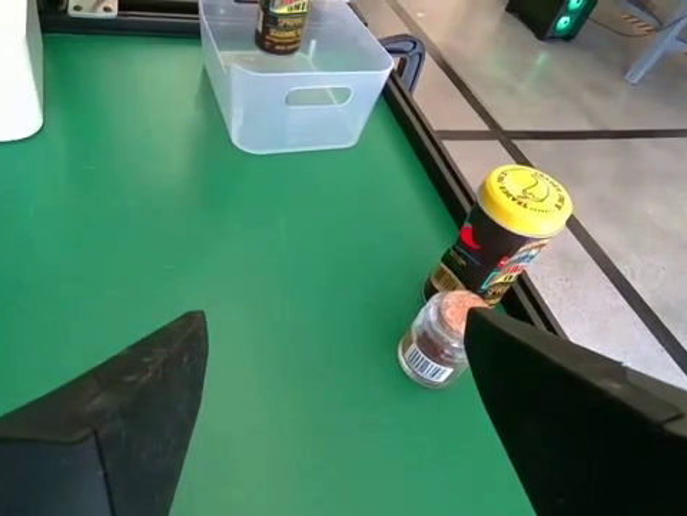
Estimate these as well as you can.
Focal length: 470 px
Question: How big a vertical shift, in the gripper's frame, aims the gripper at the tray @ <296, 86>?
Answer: Up by 5.3cm

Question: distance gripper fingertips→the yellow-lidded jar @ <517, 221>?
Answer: 18.4cm

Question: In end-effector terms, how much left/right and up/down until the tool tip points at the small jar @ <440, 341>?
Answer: Right by 7.5cm, down by 8.0cm

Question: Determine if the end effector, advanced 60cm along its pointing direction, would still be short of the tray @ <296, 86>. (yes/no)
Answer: No

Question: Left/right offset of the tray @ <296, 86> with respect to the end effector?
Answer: Left by 0.3cm

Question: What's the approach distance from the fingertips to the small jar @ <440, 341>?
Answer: 13.3cm

